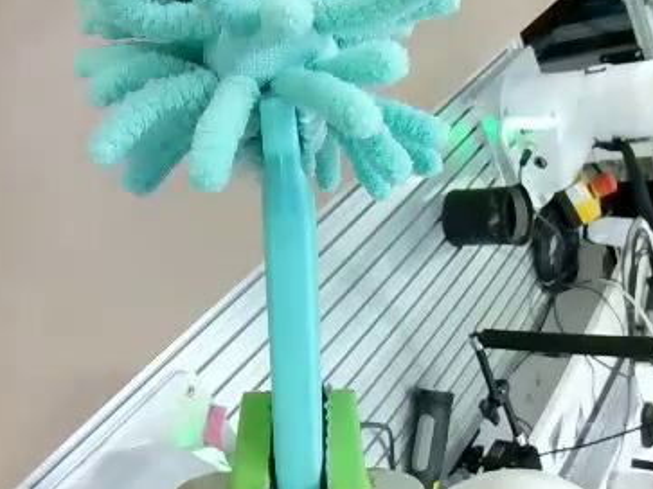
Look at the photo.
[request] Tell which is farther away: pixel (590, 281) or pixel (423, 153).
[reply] pixel (590, 281)
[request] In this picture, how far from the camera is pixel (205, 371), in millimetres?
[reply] approximately 606 mm
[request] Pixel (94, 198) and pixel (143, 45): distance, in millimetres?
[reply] approximately 277 mm
